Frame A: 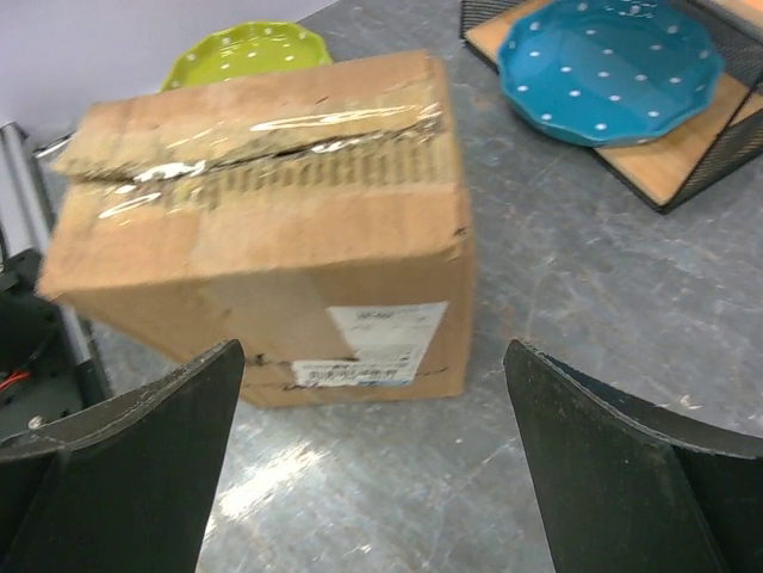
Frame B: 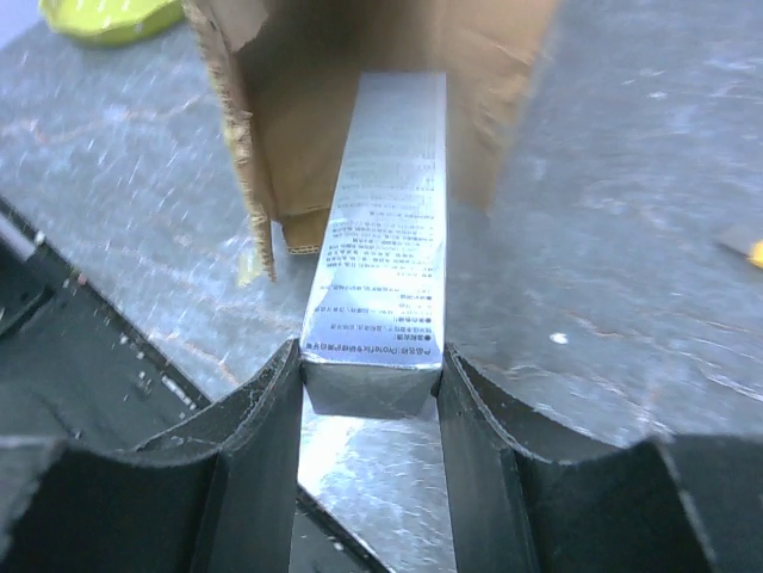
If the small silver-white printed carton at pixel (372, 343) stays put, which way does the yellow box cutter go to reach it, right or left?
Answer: Left
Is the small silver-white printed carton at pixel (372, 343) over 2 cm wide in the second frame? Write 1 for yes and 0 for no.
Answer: 1
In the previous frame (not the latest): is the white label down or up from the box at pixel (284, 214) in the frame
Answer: Down
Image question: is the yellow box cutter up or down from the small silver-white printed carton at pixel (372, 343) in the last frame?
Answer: Up
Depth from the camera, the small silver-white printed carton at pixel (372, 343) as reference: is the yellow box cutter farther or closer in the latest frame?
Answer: Farther
